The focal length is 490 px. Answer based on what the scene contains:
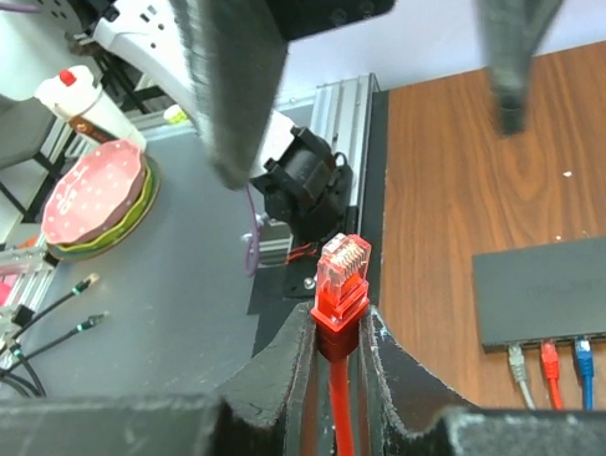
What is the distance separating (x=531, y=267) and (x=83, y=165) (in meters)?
0.721

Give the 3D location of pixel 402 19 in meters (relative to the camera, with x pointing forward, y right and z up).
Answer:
(0.699, 0.142, 0.296)

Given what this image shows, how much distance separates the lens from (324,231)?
23.28 inches

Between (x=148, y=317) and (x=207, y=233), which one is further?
(x=207, y=233)

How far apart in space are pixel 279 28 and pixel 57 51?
3042 millimetres

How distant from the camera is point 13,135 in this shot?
220.4cm

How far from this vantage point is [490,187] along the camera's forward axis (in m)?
0.569

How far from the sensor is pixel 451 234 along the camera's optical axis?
55.4 cm

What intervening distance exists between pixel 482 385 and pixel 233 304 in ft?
1.026

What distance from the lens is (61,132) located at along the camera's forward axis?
224.3 centimetres

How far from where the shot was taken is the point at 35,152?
6.805ft

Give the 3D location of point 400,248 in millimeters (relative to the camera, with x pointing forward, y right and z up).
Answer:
(572, 115, -25)

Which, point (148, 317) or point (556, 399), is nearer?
point (556, 399)

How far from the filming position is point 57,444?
0.033m

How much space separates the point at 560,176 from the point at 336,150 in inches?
11.94

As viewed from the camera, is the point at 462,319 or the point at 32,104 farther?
the point at 32,104

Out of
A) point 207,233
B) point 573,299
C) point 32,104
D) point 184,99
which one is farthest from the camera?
point 32,104

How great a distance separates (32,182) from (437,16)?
2379 mm

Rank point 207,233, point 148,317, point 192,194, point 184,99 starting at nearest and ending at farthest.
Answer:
point 184,99 < point 148,317 < point 207,233 < point 192,194

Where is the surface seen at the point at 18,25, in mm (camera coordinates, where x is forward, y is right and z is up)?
(2589, -1413, 1003)

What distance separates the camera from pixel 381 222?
1.993ft

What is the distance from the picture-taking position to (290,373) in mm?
89

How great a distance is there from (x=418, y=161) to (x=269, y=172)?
23.2cm
